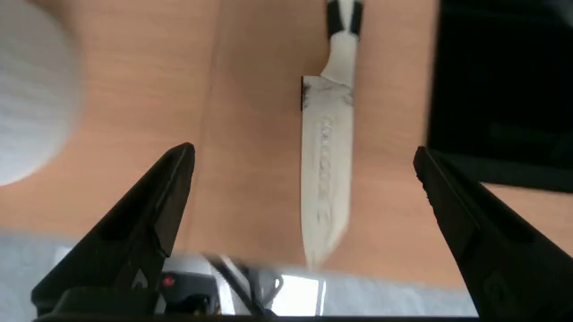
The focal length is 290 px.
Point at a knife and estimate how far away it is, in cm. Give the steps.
Position in the image: (324, 170)
Opposite edges: (302, 133), (353, 135)
Apparent span = sqrt((353 - 302)**2 + (135 - 133)**2) = 51 px
Actual span ~ 4.7 cm
Depth = focal length * actual span / apparent span = 290 * 4.7 / 51 = 26.7 cm
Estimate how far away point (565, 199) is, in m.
0.279
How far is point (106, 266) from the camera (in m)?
0.070
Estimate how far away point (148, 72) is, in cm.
27.8
